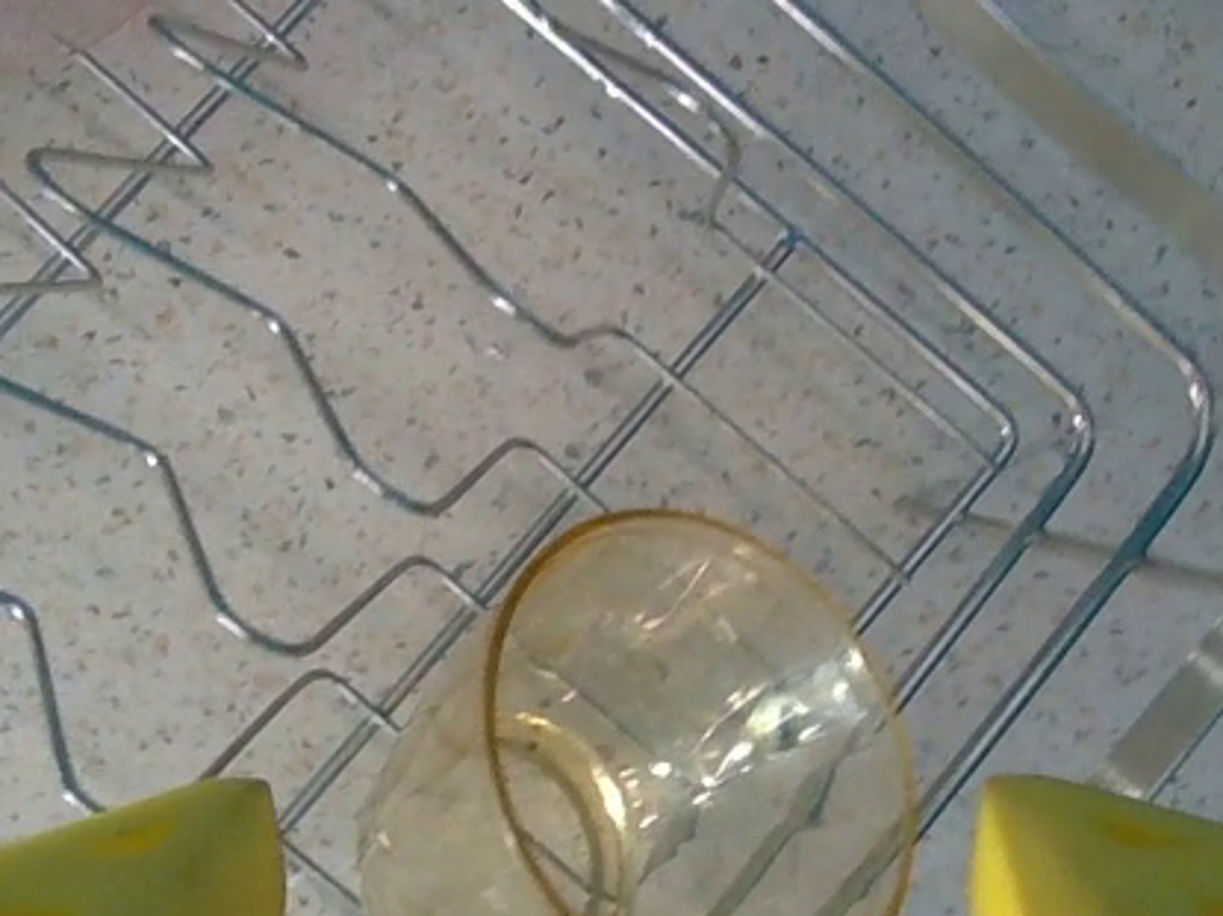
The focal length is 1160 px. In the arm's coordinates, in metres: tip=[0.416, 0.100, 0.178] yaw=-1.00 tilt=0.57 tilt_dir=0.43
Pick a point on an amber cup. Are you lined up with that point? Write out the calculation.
Amber cup: at (664, 808)
Where the gripper would land: (557, 648)
Error right in the image ≈ 0.023 m
Error up in the image ≈ -0.034 m
Image right, in the arm's axes = (cos(yaw), sin(yaw)) = (cos(-1.00), sin(-1.00)) = (0.540, -0.841)
Image up, in the arm's axes = (-sin(yaw), cos(yaw)) = (0.841, 0.540)
Move = error right × image right + error up × image up = 0.023 × (0.540, -0.841) + (-0.034) × (0.841, 0.540) = (-0.016, -0.038) m
Target = tip + move = (0.416, 0.100) + (-0.016, -0.038) = (0.400, 0.062) m
Length of the move = √((-0.016)² + (-0.038)²) = 0.041 m
Lined up (within 0.02 m)? 0.041 ≥ 0.02, so no
